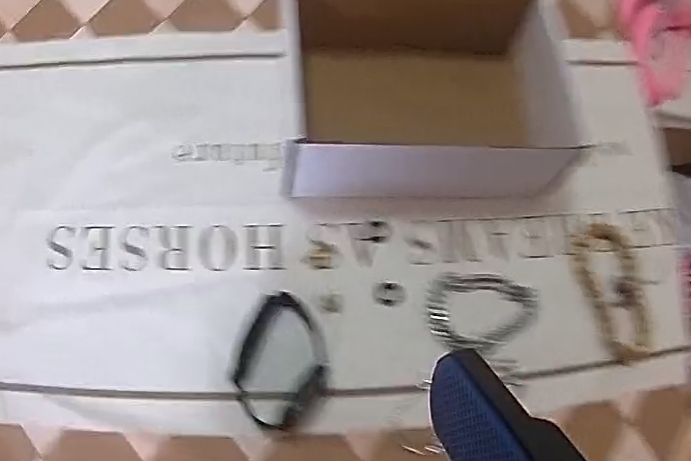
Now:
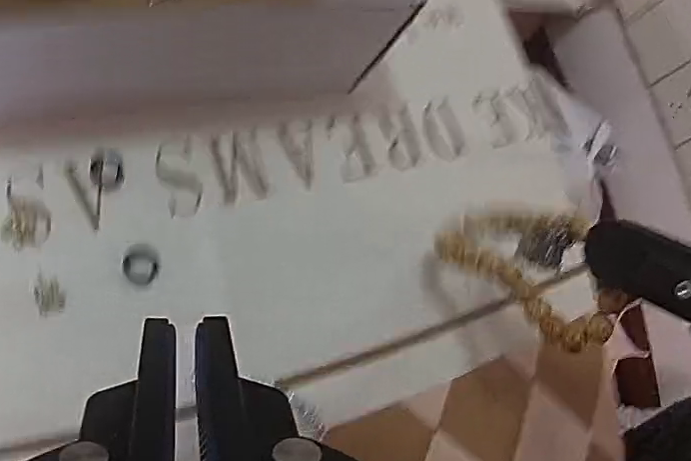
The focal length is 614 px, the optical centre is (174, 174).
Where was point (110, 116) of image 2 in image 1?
[383, 195]
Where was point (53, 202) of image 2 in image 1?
[341, 245]
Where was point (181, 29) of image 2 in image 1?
[439, 151]
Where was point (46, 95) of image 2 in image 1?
[349, 177]
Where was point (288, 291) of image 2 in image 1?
[477, 325]
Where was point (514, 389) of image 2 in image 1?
[615, 424]
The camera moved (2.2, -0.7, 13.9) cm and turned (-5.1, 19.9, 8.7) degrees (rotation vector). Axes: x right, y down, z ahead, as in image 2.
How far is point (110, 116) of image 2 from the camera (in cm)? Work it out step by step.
Same point in image 1: (383, 195)
Lens distortion: too large to triangulate
Depth ~ 25.0 cm
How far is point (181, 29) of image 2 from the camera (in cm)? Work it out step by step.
Same point in image 1: (439, 151)
Lens distortion: too large to triangulate
Depth ~ 19.9 cm
